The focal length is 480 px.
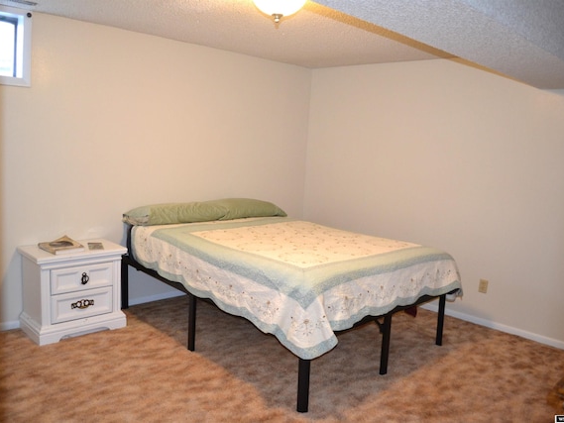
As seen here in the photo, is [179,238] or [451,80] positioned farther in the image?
[451,80]

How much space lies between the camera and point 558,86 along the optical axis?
11.1ft

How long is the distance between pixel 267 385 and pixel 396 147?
253 centimetres

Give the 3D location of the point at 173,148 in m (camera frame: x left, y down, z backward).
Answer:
(0.92, -0.54, -4.09)

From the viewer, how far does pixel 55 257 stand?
311 cm

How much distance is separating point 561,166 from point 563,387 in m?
2.61

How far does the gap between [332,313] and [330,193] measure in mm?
2535

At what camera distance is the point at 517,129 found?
12.1ft

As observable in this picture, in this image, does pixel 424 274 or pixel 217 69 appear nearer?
pixel 424 274

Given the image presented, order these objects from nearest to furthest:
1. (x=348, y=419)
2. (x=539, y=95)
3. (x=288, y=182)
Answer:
1. (x=348, y=419)
2. (x=539, y=95)
3. (x=288, y=182)

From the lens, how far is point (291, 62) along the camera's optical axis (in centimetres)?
472

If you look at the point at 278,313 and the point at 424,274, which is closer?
the point at 278,313

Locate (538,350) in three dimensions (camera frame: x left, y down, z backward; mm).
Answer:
(-1839, 995, -3500)

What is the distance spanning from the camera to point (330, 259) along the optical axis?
9.43ft

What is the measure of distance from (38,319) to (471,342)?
3.03 metres

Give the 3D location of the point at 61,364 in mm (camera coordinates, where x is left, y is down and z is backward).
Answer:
(1313, 911, -2853)

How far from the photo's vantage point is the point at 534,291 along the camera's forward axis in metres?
3.68

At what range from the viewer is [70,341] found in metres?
3.18

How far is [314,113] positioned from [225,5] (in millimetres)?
2345

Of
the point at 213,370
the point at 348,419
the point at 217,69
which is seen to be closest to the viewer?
the point at 348,419

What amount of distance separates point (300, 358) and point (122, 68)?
2.60 m

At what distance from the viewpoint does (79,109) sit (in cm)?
352

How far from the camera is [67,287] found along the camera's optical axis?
10.5 ft
